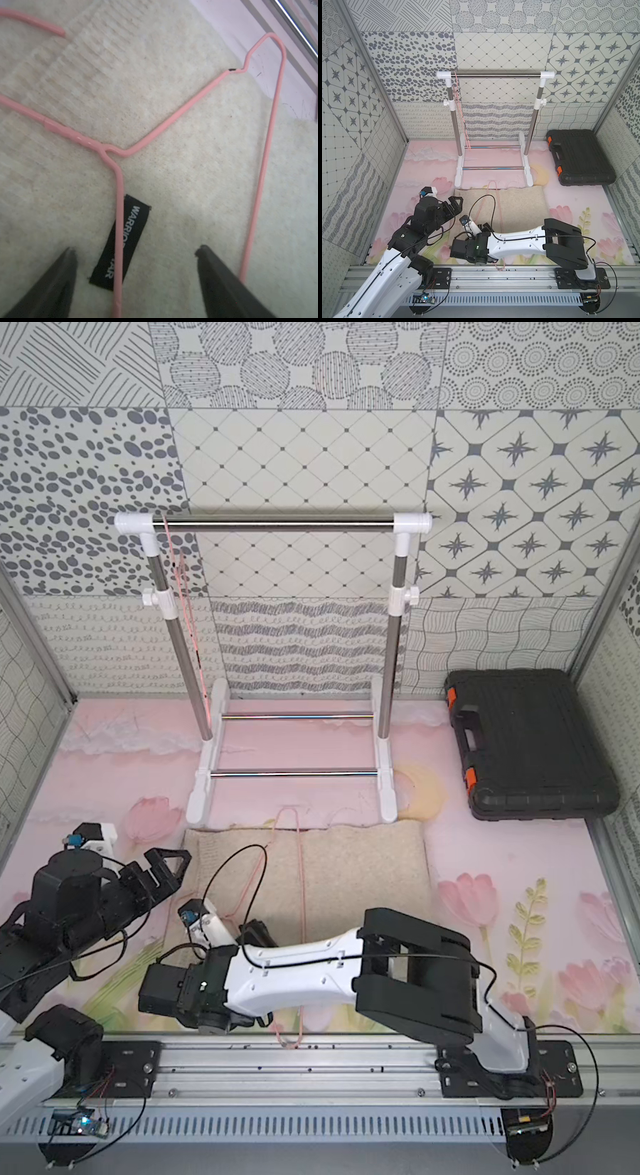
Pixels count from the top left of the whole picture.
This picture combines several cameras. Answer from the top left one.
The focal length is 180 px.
How far am I from the black label near <133, 220>, measured at the fingertips? Roughly is fine. Tell me briefly. Answer: The gap from the gripper tips to the black label near <133, 220> is around 2 centimetres.
